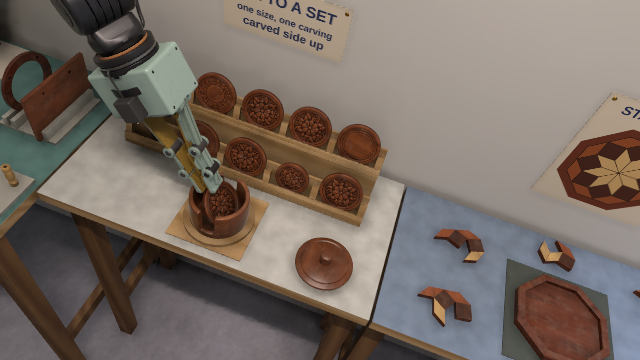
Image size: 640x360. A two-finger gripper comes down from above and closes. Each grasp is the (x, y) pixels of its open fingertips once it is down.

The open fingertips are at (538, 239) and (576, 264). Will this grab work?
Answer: No

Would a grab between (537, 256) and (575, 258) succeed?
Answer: Yes

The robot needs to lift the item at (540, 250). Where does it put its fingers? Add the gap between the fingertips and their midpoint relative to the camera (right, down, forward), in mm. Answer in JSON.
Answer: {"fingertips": [[536, 245], [574, 272]], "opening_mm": 89, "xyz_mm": [495, 165, 972]}

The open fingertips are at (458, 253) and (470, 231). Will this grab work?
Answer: Yes

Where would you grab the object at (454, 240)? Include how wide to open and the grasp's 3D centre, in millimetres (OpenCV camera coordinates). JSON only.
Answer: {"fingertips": [[455, 255], [481, 235]], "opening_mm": 89, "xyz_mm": [307, 135, 954]}

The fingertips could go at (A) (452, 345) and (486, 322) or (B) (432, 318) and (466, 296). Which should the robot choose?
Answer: B

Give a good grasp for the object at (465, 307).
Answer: [[435, 326], [448, 287]]

